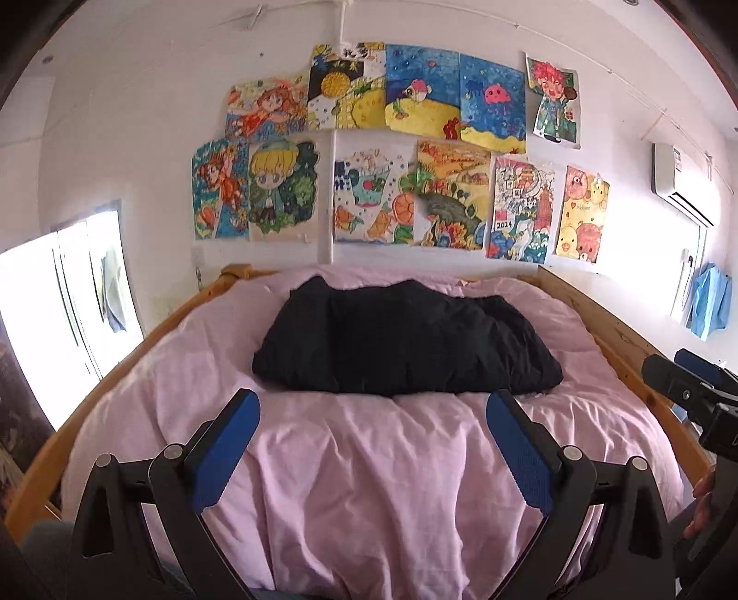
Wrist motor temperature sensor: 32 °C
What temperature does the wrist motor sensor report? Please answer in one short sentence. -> The wrist motor sensor reports a temperature of 32 °C.
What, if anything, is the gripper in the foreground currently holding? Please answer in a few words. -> Nothing; its jaws are empty.
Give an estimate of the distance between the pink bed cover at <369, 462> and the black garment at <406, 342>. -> 0.224 metres
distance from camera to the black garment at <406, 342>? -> 0.481 metres
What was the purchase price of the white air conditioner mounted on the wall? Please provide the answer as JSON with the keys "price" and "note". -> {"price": null, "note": "The purchase price cannot be determined from the photo."}
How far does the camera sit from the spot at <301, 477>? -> 0.281 metres
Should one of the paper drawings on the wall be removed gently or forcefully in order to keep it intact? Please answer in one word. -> Gently
